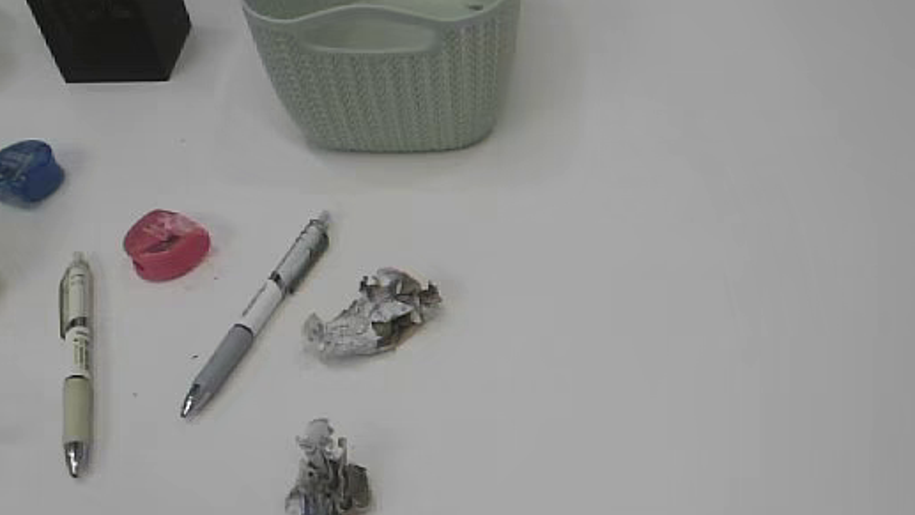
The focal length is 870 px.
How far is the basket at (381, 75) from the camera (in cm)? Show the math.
Real size ≈ 13.3 cm
Edges: (269, 74), (507, 74)
Apparent size = 507 - 269 = 238 px
Depth = focal length * real size / apparent size = 870 * 13.3 / 238 = 48.6 cm
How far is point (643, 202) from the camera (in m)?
0.50
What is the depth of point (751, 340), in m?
0.43
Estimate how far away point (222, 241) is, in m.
0.49
